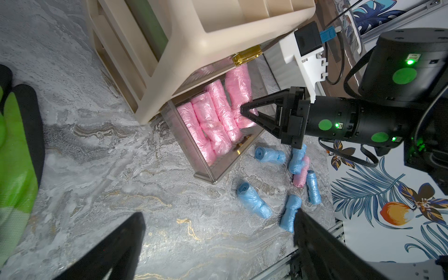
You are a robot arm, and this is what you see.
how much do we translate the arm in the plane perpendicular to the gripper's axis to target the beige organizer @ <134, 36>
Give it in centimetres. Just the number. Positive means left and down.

(8, -10)

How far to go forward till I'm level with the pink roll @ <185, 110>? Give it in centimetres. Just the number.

17

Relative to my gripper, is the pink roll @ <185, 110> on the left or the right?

left

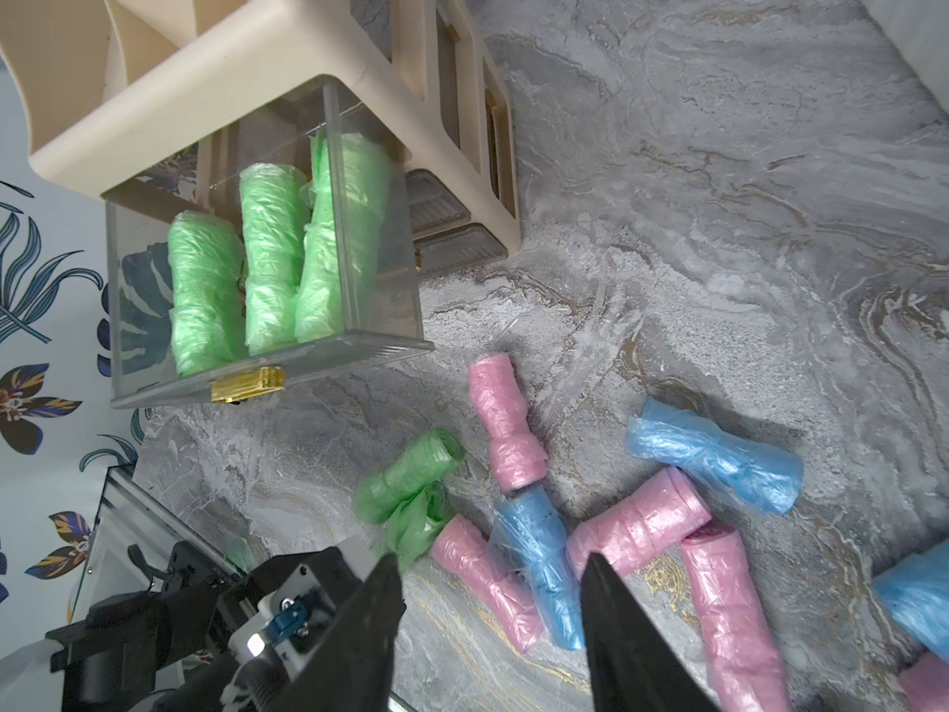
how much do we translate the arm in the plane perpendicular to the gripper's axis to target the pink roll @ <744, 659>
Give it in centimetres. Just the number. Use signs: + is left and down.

(-15, 18)

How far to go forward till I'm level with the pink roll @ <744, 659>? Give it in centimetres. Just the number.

8

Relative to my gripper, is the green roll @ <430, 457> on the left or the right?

left

